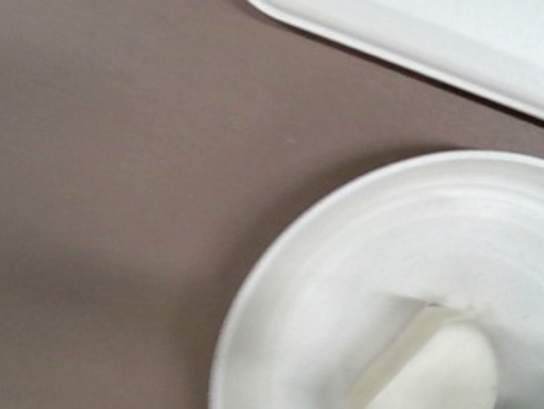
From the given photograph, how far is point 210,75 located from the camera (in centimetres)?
26.8

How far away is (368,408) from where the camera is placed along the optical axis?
0.903 ft

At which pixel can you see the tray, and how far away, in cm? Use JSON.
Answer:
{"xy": [518, 11], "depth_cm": 26.1}

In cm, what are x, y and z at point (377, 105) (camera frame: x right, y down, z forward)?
(4.2, -3.8, 26.9)

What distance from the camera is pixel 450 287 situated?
27.6 cm

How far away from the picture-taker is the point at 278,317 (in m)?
0.27

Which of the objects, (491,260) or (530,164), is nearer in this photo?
(530,164)

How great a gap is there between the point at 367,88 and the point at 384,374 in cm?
11.5

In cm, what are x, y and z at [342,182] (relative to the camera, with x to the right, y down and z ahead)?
(2.8, -0.9, 27.4)

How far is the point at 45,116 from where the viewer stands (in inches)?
10.69

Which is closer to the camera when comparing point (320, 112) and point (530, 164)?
point (530, 164)

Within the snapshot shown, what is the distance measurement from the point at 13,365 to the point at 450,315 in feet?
0.58

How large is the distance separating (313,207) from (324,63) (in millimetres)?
59

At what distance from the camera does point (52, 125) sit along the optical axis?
0.27 meters

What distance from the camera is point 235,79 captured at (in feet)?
0.88

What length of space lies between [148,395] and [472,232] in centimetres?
14.9

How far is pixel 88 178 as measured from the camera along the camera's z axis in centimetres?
27.5
